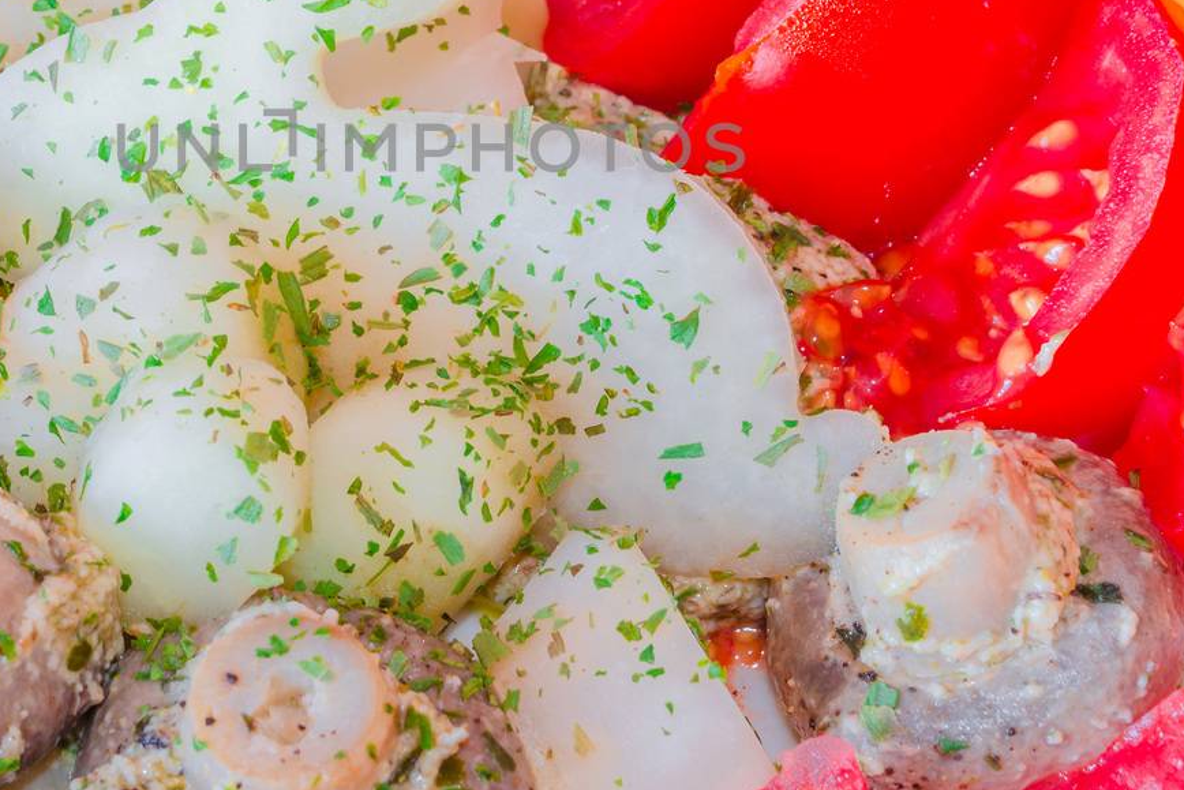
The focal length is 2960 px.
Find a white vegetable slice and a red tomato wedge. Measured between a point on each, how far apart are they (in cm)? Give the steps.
White vegetable slice: pixel (433, 216), depth ~ 25.7 cm
Red tomato wedge: pixel (1064, 239), depth ~ 26.6 cm
Gap in the image plane ~ 5.7 cm
Depth gap = 26.6 - 25.7 = 0.9 cm
Distance = sqrt(gap in the image plane**2 + depth gap**2) = sqrt(5.7**2 + 0.9**2) = 5.8 cm
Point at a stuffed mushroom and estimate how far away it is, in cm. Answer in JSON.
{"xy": [981, 620], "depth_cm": 23.3}
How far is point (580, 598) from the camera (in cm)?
24.7
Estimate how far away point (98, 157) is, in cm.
25.7
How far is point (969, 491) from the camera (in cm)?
23.5
